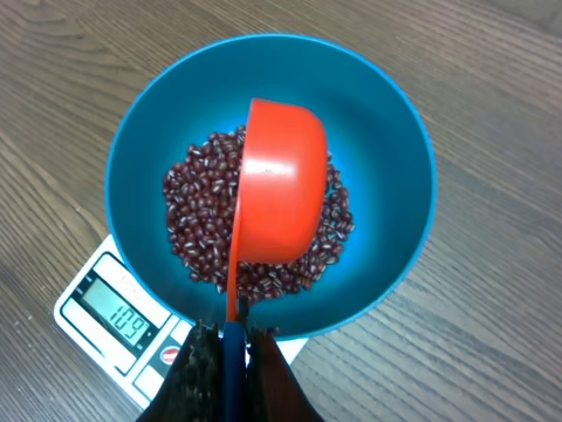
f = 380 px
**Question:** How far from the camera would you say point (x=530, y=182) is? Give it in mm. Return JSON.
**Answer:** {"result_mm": 309}

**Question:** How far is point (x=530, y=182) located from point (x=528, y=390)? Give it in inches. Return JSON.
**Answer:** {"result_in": 5.9}

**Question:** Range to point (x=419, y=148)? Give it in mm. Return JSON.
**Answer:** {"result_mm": 201}

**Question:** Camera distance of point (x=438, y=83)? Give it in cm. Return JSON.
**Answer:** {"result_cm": 33.5}

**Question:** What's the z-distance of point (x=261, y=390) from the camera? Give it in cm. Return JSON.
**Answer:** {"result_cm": 6.4}

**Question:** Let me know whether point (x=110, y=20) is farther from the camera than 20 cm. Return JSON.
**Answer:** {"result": true}

